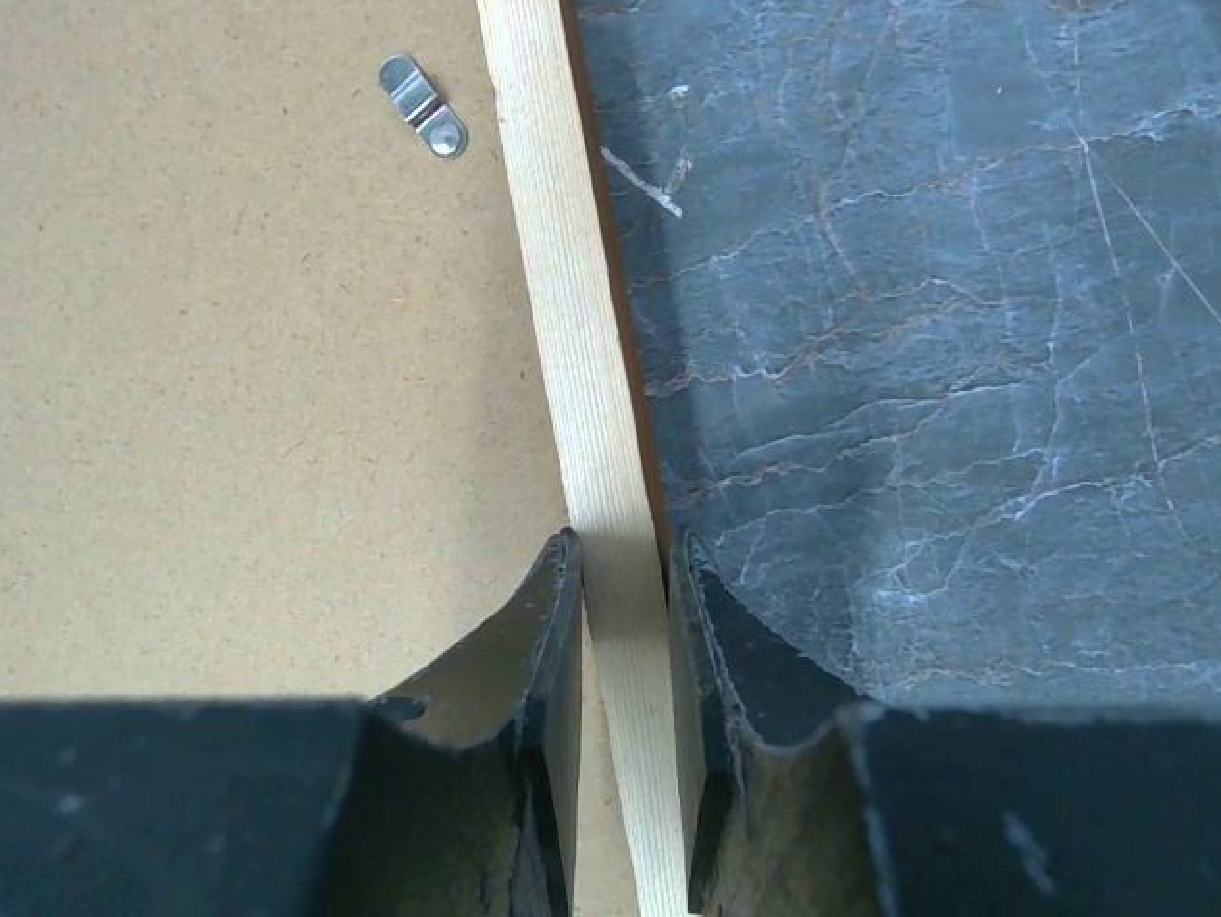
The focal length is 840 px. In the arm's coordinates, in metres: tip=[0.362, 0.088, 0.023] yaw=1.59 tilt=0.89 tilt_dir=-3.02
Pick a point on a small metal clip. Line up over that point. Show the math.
Small metal clip: pixel (407, 87)
Going straight down, the gripper lands at: (630, 551)
Offset right in the image ≈ -0.042 m
Offset up in the image ≈ 0.087 m
Image right, in the arm's axes = (cos(yaw), sin(yaw)) = (cos(1.59), sin(1.59)) = (-0.019, 1.000)
Image up, in the arm's axes = (-sin(yaw), cos(yaw)) = (-1.000, -0.019)
Move = offset right * image right + offset up * image up = -0.042 * (-0.019, 1.000) + 0.087 * (-1.000, -0.019) = (-0.086, -0.044) m
Target = tip + move = (0.362, 0.088) + (-0.086, -0.044) = (0.276, 0.044) m
Length of the move = sqrt((-0.086)^2 + (-0.044)^2) = 0.097 m
Already lined up (within 0.02 m)? 0.097 >= 0.02, so no
